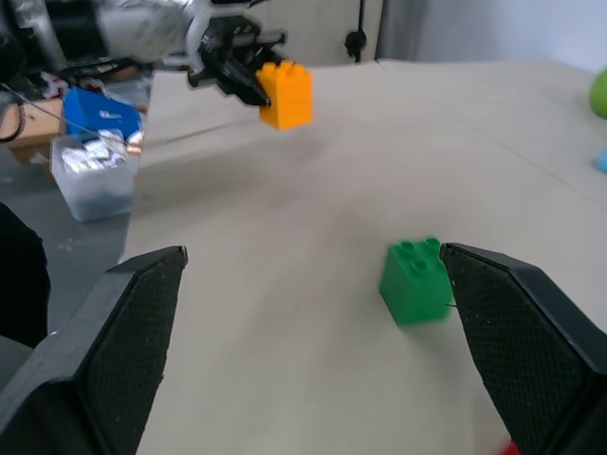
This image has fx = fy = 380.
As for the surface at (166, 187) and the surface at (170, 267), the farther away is the surface at (166, 187).
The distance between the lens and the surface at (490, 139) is 42.6 cm.
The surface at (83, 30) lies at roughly 29.6 cm from the camera.
